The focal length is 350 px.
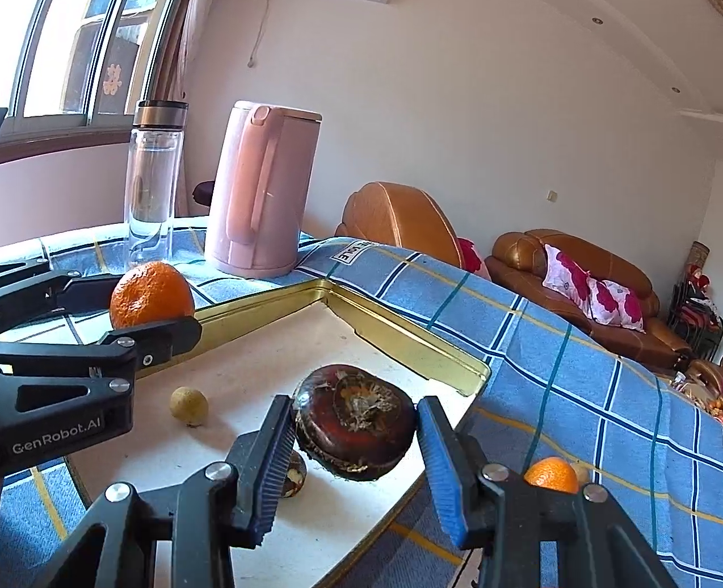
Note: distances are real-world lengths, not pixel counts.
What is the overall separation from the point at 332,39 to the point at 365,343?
8.079ft

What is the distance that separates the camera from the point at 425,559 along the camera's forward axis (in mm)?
154

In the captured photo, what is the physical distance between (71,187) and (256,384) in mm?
1564

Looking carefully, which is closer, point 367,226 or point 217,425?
point 217,425

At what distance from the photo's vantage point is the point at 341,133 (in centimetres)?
227.8

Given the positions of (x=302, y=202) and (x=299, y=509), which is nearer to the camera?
(x=299, y=509)

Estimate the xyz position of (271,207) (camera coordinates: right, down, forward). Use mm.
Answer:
(-111, -109, 415)

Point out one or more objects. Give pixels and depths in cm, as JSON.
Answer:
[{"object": "dark brown mangosteen", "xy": [354, 429], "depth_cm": 9.7}, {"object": "small yellowish round fruit", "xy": [188, 405], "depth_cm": 19.0}, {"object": "small orange", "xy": [551, 475], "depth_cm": 18.6}]

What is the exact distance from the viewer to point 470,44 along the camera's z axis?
201.6 centimetres

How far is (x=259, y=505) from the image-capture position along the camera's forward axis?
0.07m

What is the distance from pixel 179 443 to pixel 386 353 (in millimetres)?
212

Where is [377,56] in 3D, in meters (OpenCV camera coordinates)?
(0.118, -1.679, 2.047)

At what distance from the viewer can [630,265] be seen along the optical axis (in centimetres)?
255.7

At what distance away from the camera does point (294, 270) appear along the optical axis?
49.2 cm

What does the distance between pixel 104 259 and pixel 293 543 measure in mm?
411

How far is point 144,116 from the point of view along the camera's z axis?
0.29 meters

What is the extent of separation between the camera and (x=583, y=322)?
1944 millimetres

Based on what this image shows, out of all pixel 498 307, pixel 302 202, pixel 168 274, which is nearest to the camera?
pixel 168 274
